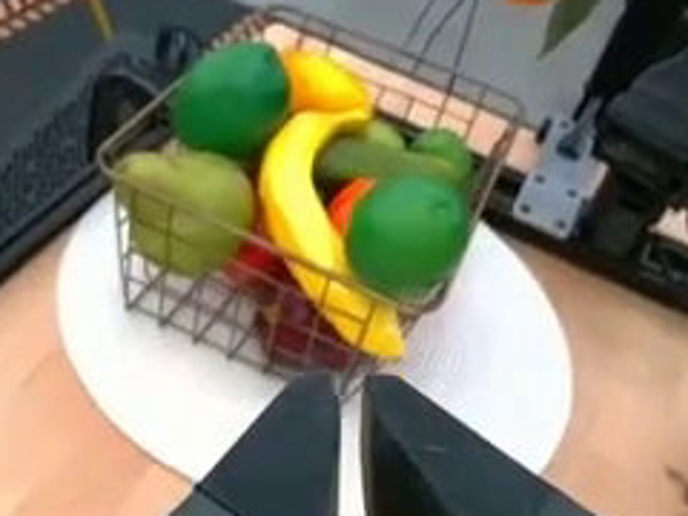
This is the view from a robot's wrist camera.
The vertical direction in the picture that takes the pear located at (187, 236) to the green lime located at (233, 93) is up.
If the pear were picked up and set down at the banana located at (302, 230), it would have traveled across the image to the right.
Which way the pear moves to reach the cucumber, left or right in the image: right.
From the camera's view, relative to the green lime, the cucumber is on the right.
